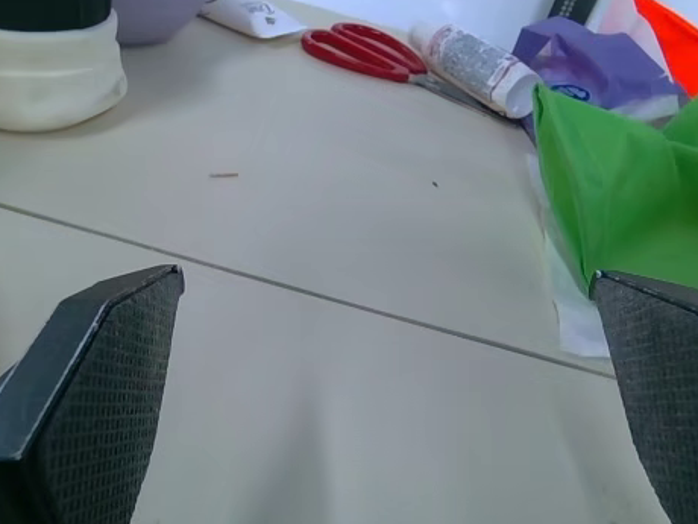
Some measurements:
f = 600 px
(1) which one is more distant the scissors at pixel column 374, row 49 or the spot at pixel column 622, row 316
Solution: scissors at pixel column 374, row 49
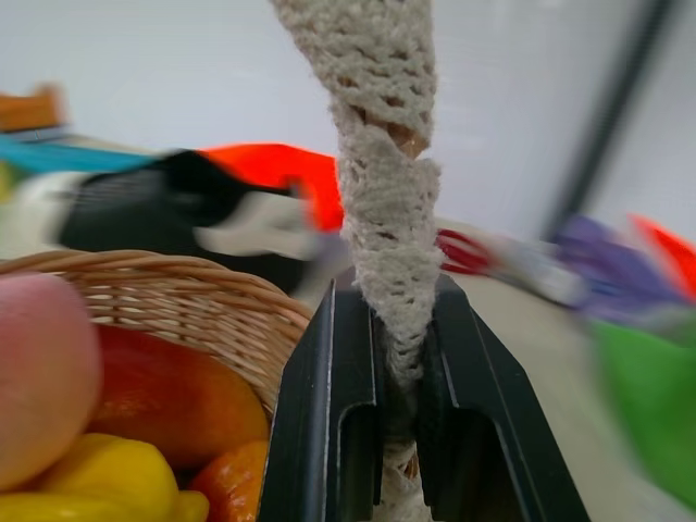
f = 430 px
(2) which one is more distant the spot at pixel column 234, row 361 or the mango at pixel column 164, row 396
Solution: spot at pixel column 234, row 361
